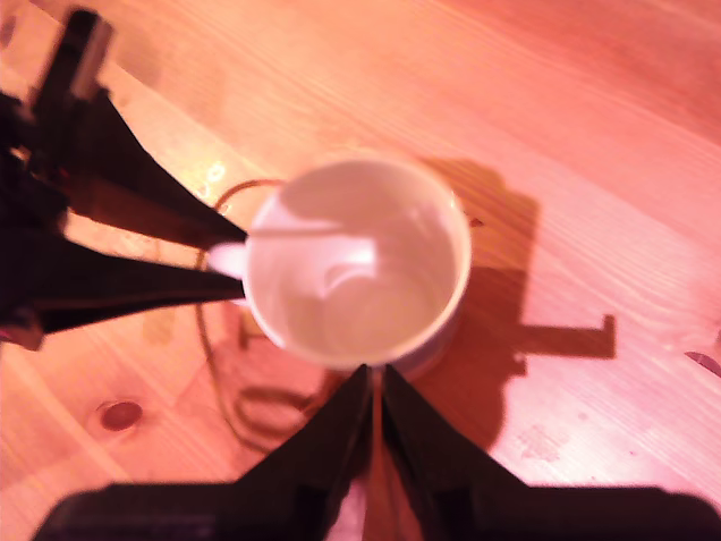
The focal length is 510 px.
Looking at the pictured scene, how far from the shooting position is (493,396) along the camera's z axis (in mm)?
258

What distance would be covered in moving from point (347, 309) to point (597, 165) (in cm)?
14.7

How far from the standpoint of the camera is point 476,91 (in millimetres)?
285

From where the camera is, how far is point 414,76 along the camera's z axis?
29.5 cm

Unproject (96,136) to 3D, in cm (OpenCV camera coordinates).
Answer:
(-8.9, -4.5, 17.6)

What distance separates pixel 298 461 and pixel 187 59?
31.9 cm

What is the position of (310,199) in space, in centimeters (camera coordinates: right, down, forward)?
(-2.0, -2.9, 20.7)

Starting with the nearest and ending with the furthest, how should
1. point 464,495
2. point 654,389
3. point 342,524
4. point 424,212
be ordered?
1. point 464,495
2. point 342,524
3. point 424,212
4. point 654,389

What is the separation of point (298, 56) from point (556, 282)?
0.202m

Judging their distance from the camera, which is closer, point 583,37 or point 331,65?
point 583,37

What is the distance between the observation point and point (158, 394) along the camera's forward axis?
1.000 feet

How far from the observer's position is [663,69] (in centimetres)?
26.1

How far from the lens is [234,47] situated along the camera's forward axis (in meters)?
0.329

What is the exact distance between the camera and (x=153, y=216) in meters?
0.199

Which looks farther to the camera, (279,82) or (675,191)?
(279,82)

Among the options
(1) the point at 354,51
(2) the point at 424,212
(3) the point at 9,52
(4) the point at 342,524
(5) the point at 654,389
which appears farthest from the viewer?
(3) the point at 9,52

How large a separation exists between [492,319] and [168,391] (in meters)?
0.189

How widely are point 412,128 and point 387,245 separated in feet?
0.287

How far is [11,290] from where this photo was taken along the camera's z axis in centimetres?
15.0

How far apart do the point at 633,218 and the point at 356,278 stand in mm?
140

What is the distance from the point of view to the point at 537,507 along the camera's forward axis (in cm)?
5.4

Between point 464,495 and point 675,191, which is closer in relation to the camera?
point 464,495

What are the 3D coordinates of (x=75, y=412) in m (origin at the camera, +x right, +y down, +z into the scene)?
(-0.172, 0.086, 0.316)
